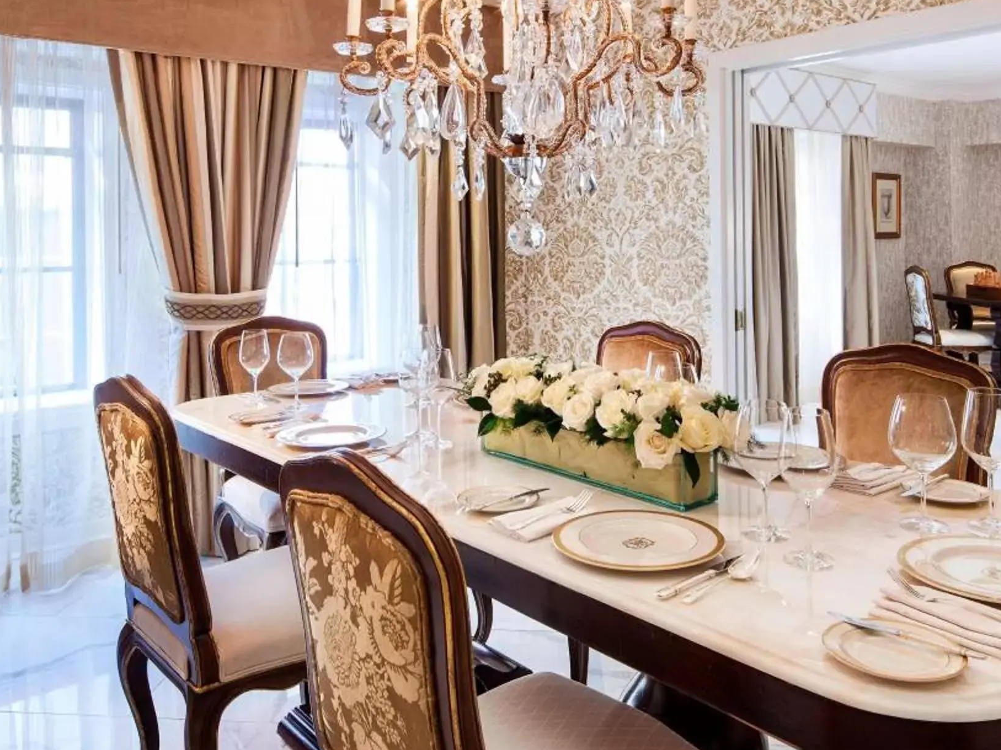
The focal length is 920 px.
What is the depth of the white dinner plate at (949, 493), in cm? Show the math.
Edge pixels: (902, 484), (987, 497)
Real size: about 17.2 cm
Apparent size = sqrt((987 - 902)^2 + (497 - 484)^2) = 86 px
Depth = focal length * real size / apparent size = 920 * 17.2 / 86 = 184.0 cm
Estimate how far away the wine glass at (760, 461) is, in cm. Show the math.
Edge pixels: (768, 400), (753, 540)
Real size: about 24.8 cm
Apparent size = sqrt((768 - 753)^2 + (540 - 400)^2) = 141 px
Depth = focal length * real size / apparent size = 920 * 24.8 / 141 = 161.8 cm
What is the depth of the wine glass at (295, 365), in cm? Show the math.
Edge pixels: (297, 330), (297, 406)
Real size: about 21.9 cm
Apparent size = 406 - 330 = 76 px
Depth = focal length * real size / apparent size = 920 * 21.9 / 76 = 265.1 cm
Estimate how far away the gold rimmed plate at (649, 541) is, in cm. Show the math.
Edge pixels: (553, 541), (725, 541)
Real size: about 29.4 cm
Apparent size = 725 - 553 = 172 px
Depth = focal length * real size / apparent size = 920 * 29.4 / 172 = 157.3 cm
